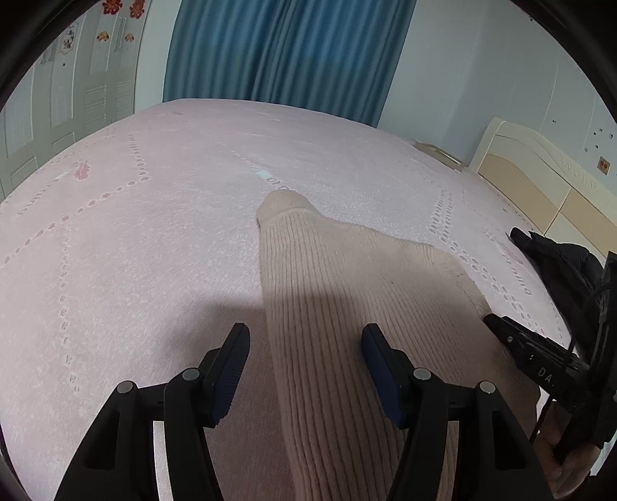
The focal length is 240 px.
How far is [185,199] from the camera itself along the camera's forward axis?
0.885 ft

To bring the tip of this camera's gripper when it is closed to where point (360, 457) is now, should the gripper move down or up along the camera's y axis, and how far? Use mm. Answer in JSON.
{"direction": "down", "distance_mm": 48}

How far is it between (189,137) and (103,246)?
1.312 feet

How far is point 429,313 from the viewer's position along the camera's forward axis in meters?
0.156

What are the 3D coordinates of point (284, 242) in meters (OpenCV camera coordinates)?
(-0.016, -0.019, 0.181)

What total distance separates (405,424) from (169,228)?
26.2 centimetres

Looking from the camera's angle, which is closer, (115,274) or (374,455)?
(374,455)

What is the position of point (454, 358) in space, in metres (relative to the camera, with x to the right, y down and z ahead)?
(0.100, 0.061, 0.128)

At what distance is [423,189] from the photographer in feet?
1.798

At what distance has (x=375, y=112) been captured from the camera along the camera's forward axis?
5.470 ft

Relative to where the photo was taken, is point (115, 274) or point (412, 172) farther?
point (412, 172)

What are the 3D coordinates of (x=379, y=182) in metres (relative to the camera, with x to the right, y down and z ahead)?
(0.161, -0.184, 0.475)

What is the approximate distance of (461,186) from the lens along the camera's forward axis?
77.7cm

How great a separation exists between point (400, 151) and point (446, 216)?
0.569 meters

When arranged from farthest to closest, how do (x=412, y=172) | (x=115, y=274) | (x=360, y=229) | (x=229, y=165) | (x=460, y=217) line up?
(x=412, y=172) > (x=460, y=217) > (x=229, y=165) > (x=360, y=229) > (x=115, y=274)

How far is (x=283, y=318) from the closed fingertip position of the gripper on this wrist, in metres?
0.015

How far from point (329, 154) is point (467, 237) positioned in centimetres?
37.7

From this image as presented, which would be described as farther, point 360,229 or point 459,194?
point 459,194

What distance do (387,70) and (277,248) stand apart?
2.148 m

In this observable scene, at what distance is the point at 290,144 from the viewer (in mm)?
528

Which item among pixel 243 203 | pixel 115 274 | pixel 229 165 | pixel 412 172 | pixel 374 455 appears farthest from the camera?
pixel 412 172

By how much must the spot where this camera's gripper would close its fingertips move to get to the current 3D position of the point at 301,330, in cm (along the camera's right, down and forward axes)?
(-0.1, -0.1, -0.5)

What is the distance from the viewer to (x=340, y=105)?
1.651 m

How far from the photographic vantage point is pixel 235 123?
1.987 ft

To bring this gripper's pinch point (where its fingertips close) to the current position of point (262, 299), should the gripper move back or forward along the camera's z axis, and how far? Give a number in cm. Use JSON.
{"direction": "forward", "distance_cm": 6.3}

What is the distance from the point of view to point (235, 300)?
18.5cm

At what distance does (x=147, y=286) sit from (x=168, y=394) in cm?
14.4
